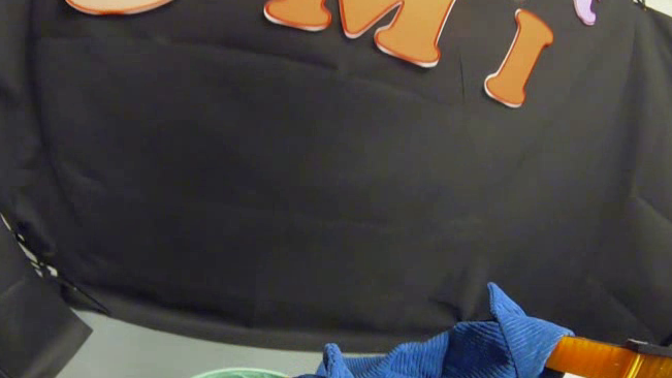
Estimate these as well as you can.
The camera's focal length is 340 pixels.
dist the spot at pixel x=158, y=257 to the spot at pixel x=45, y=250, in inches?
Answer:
13.5
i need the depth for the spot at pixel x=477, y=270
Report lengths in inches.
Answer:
40.2
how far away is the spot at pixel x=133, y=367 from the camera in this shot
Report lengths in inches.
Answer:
25.2
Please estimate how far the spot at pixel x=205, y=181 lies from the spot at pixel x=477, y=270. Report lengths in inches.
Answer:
35.4
